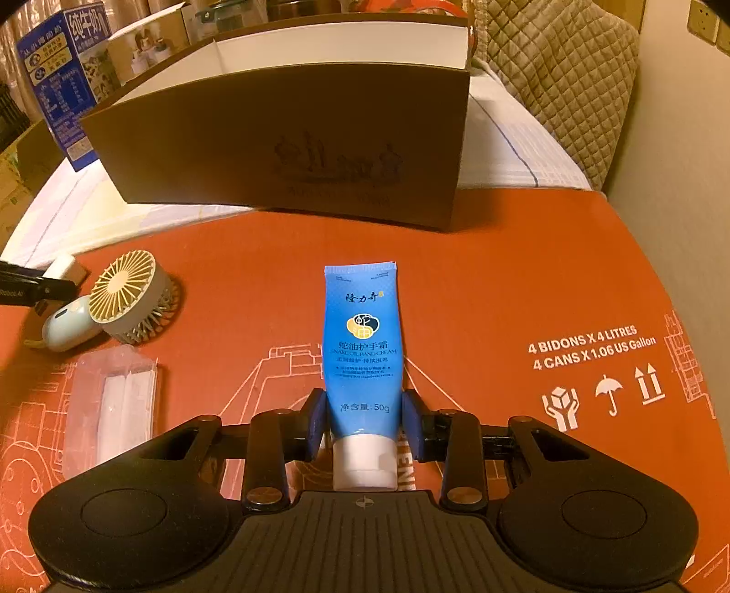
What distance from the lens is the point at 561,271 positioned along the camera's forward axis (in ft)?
0.69

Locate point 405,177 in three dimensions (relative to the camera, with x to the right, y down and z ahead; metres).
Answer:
(0.026, -0.088, 0.203)

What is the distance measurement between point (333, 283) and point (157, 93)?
19.2 centimetres

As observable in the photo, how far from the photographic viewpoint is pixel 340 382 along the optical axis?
144 mm

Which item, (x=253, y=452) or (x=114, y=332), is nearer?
(x=253, y=452)

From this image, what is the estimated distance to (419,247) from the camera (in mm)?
229

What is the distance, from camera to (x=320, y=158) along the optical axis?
20.5cm

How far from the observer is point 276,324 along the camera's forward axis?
0.20 m

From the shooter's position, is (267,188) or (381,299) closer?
(381,299)

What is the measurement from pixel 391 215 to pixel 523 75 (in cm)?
51.0

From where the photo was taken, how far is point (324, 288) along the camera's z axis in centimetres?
21.5

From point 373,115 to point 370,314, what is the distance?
0.11m

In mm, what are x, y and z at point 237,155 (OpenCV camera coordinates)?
(-92, -117, 216)

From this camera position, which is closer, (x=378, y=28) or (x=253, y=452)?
(x=253, y=452)

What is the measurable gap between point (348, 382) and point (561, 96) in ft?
2.35

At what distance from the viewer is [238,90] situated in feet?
0.55

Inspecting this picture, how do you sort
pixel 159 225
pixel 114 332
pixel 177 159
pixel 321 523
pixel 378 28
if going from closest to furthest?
pixel 321 523, pixel 114 332, pixel 177 159, pixel 159 225, pixel 378 28

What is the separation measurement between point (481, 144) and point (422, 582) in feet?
1.15

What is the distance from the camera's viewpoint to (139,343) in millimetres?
202

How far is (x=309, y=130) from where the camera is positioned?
0.19m

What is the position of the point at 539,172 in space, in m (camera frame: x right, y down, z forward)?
(0.165, -0.135, 0.270)

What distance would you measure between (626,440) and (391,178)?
218 millimetres

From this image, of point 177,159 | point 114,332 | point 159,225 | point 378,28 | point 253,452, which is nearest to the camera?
point 253,452
